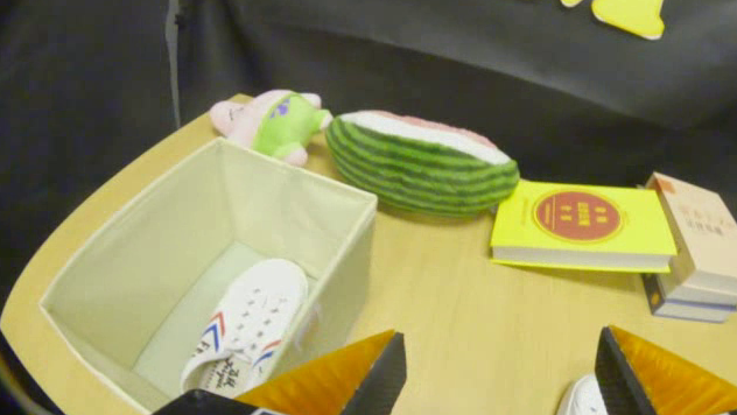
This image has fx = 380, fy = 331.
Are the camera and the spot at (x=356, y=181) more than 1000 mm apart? nope
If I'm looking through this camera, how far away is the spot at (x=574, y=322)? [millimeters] about 415 mm
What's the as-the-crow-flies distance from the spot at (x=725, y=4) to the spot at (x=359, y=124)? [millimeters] about 697 mm
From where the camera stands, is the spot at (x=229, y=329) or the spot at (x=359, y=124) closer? the spot at (x=229, y=329)
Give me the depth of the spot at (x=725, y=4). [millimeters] about 333 mm
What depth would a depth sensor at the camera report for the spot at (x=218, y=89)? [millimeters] about 909 mm
